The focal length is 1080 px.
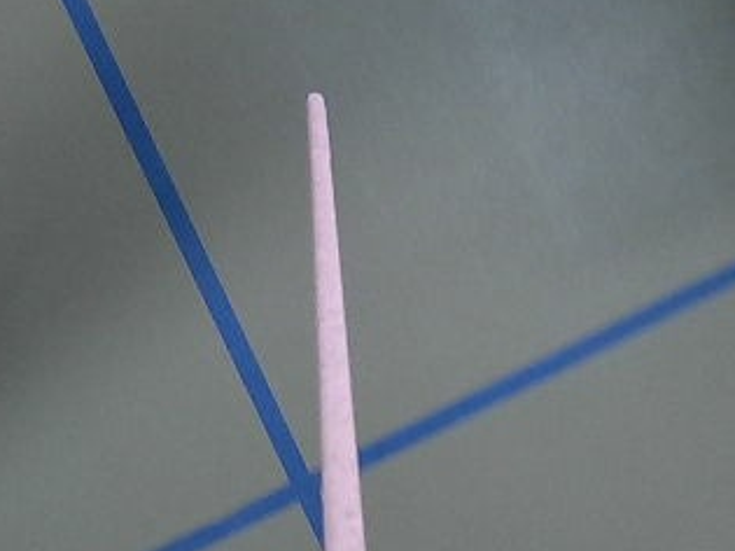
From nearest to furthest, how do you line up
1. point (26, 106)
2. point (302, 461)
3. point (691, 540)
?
point (26, 106)
point (302, 461)
point (691, 540)

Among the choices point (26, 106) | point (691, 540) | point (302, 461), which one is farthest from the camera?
point (691, 540)

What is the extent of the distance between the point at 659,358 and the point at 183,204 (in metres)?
0.24

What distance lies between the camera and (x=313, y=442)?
0.50 m

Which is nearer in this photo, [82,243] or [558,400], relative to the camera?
[82,243]

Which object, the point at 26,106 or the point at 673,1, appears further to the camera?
the point at 673,1

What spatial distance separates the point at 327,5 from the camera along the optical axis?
0.49 m

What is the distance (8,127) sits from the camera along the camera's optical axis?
1.524 feet

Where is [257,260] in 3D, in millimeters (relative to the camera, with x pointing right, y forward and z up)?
(-50, 491, 7)

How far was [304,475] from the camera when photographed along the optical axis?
19.68 inches

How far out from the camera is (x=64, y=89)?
1.540 feet

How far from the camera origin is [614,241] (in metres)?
0.53

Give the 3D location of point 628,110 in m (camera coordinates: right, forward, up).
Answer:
(0.123, 0.527, 0.077)

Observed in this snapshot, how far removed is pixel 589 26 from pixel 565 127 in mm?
48

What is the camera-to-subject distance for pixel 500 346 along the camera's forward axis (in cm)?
51.8

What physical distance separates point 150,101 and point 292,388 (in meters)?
0.14

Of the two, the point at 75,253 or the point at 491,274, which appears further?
the point at 491,274

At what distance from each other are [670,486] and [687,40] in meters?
0.21

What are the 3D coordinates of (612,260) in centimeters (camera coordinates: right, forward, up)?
(11.6, 52.9, 0.7)

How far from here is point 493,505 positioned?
521mm

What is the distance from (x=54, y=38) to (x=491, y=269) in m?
0.23

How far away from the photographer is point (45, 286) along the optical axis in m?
0.47

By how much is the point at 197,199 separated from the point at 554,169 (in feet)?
0.55
